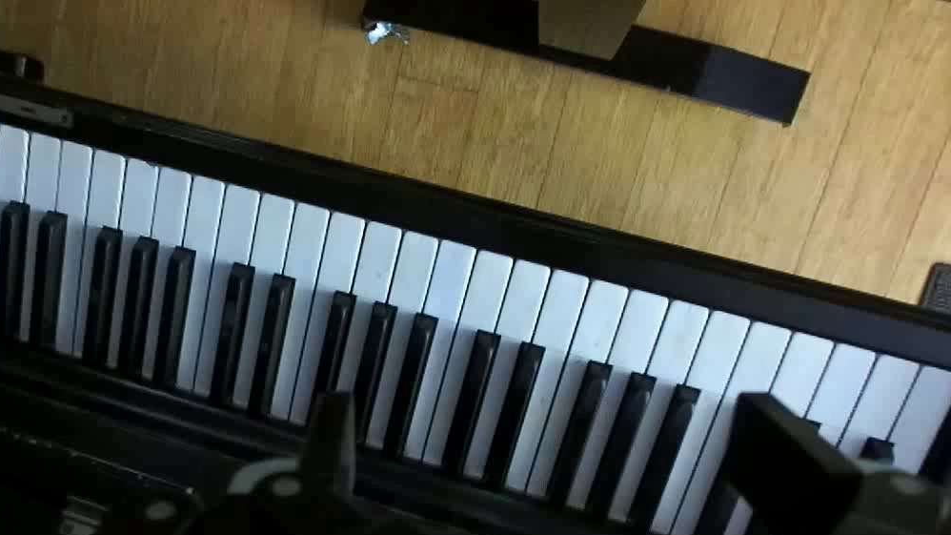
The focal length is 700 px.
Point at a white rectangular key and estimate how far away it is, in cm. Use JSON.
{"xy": [645, 308], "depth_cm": 41.3}
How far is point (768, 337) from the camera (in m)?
0.404
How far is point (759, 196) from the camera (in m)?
1.061
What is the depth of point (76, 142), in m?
0.460
